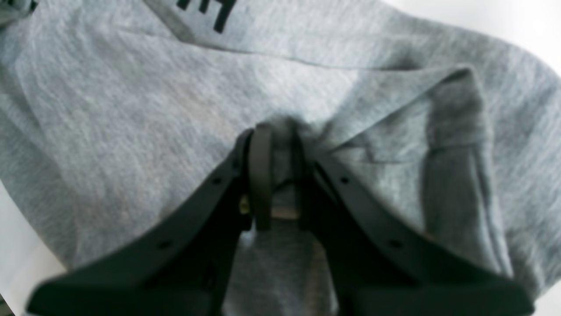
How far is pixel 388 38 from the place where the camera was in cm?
11.4

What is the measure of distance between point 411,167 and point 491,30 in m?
0.077

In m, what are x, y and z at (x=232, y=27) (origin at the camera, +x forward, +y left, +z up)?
(0.129, 0.026, 0.070)

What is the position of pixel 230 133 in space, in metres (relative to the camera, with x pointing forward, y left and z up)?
(0.124, 0.026, 0.013)

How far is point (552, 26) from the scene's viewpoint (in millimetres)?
109

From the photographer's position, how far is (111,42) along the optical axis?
13.6 centimetres

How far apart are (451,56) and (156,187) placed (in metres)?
0.161

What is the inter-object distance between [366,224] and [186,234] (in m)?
0.046

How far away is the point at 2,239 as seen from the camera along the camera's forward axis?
0.166m

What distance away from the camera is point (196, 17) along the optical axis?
0.137 metres

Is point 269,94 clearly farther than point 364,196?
Yes

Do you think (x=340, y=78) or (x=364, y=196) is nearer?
(x=364, y=196)

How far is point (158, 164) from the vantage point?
12.8 cm

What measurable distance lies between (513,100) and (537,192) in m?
0.042

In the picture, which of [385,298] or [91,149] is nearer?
[385,298]

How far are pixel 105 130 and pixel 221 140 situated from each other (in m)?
0.065

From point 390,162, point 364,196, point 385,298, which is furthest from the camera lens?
point 390,162

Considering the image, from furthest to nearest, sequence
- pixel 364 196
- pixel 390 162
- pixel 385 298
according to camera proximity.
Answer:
pixel 390 162 > pixel 364 196 > pixel 385 298

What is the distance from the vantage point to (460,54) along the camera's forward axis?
0.373ft

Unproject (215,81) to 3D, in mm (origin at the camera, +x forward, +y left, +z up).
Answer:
(123, 33, 39)

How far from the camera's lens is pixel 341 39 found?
0.385 feet

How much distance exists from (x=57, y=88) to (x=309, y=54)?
14.6 centimetres

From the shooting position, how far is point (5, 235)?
6.50 inches
